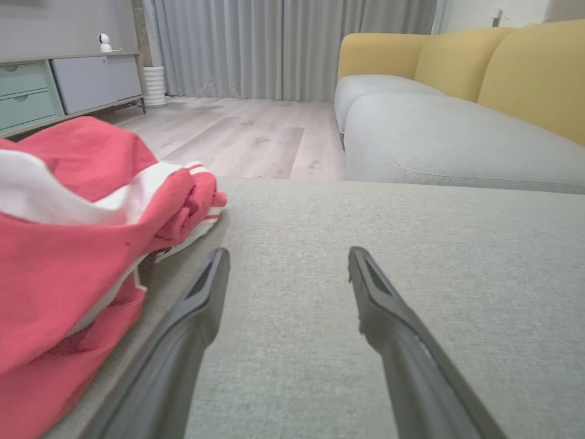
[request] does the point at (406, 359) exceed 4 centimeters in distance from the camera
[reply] Yes
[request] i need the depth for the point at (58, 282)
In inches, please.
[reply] It's 5.4 inches away.
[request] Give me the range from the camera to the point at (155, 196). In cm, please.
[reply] I'd estimate 19.5 centimeters.
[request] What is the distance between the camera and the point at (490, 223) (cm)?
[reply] Depth: 30.6 centimeters.
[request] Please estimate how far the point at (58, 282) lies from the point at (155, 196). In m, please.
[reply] My estimate is 0.077 meters.
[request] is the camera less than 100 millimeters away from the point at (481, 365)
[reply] No
